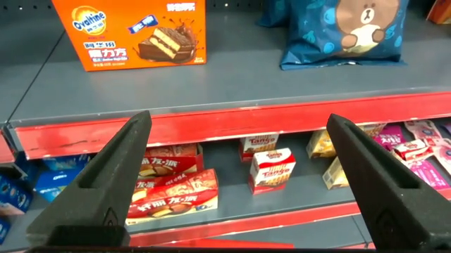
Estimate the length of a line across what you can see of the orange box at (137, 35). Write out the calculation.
Real size ≈ 18.3 cm
Endpoints: (68, 35), (205, 35)
Apparent size = 205 − 68 = 137 px
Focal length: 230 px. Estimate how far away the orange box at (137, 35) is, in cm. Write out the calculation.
Depth = focal length × real size ÷ apparent size = 230 × 18.3 ÷ 137 = 30.7 cm
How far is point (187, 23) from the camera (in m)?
0.328
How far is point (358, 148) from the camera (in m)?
0.094
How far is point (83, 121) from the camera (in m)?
0.283
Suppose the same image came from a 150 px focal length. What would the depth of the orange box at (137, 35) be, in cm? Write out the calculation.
Depth = focal length × real size ÷ apparent size = 150 × 18.3 ÷ 137 = 20.0 cm
